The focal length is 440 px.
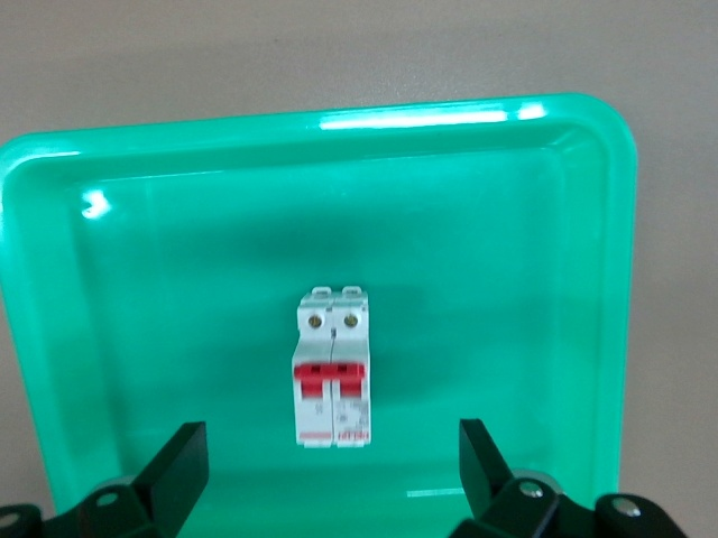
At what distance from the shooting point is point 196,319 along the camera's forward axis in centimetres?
26.3

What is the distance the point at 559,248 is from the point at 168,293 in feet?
0.760

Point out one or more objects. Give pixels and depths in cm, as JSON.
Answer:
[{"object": "white-grey rectangular breaker", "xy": [332, 368], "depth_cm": 19.8}]

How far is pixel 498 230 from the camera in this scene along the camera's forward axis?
251 millimetres

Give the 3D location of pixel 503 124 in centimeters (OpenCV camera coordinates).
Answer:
(7.0, -7.2, 21.3)

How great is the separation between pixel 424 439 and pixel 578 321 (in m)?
0.121

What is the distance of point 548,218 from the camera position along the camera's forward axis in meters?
0.249

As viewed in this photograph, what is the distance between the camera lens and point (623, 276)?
0.745 ft

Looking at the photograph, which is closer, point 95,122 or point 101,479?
point 95,122

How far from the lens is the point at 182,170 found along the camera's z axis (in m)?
0.241

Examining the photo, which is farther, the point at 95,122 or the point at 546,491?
the point at 95,122

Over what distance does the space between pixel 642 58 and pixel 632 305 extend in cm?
13.9

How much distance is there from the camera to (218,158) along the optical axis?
229 mm

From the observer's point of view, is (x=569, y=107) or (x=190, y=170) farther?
(x=190, y=170)

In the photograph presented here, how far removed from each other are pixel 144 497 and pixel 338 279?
162 mm

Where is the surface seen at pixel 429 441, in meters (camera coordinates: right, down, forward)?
(0.044, 0.111, 0.281)

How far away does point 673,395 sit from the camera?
27.3 cm

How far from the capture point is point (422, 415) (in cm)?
27.7
